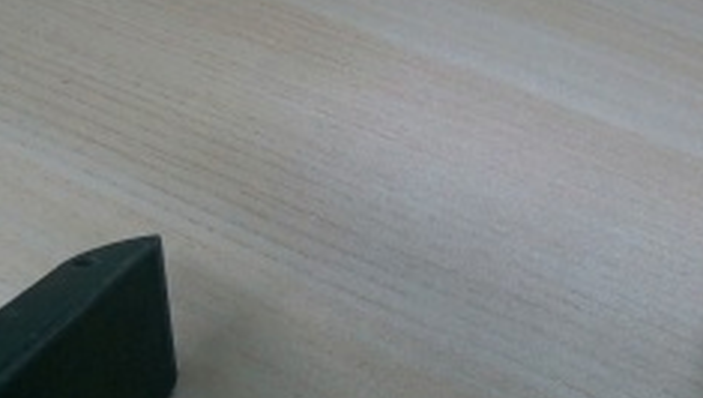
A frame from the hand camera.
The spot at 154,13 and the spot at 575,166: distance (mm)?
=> 119 mm
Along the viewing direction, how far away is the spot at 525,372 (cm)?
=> 12.6 cm
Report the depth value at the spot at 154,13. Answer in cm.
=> 18.3 cm
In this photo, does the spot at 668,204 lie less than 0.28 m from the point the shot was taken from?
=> yes
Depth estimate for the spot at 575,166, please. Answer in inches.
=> 5.9 in
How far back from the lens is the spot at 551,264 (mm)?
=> 137 mm
